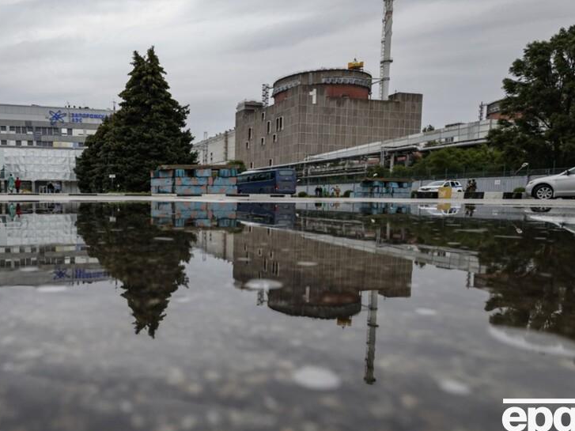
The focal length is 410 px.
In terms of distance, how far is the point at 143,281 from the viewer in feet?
7.64

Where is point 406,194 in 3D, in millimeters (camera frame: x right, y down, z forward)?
(10386, -1862, 36110)

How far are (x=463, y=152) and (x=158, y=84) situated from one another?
105ft

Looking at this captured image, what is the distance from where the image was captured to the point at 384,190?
35.5 meters

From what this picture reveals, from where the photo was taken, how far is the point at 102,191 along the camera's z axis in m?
39.6

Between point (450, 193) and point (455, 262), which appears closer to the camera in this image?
point (455, 262)

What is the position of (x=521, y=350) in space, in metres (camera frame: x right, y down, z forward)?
(0.81, 0.47, 1.43)

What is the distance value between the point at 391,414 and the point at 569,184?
65.9ft

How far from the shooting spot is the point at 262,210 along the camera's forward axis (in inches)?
421

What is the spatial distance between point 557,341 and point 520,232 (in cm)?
444

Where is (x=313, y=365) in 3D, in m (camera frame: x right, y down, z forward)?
(0.08, 0.47, 1.28)

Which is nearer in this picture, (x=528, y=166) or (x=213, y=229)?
(x=213, y=229)

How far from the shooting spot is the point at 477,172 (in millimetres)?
37352

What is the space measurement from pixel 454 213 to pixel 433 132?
45.7m

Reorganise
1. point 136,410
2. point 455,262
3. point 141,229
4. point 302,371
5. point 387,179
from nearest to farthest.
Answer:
point 136,410, point 302,371, point 455,262, point 141,229, point 387,179

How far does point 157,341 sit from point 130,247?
2372 millimetres

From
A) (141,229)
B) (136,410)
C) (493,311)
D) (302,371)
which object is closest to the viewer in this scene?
(136,410)

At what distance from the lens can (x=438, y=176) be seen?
41785 mm

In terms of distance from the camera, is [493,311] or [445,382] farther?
[493,311]

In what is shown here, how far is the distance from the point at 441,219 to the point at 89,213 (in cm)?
717

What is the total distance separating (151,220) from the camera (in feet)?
22.2

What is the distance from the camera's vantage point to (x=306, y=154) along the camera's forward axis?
72255 mm

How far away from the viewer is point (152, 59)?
3130 centimetres
